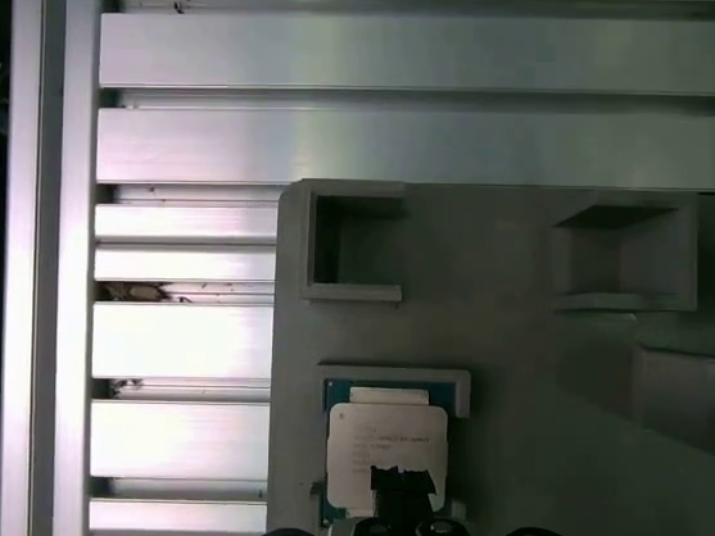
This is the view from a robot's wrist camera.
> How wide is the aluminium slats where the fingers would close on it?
The aluminium slats is roughly 3.0 cm across.
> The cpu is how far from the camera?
The cpu has a depth from the camera of 18.2 cm.
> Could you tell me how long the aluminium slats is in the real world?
At full length, the aluminium slats measures close to 7.2 cm.
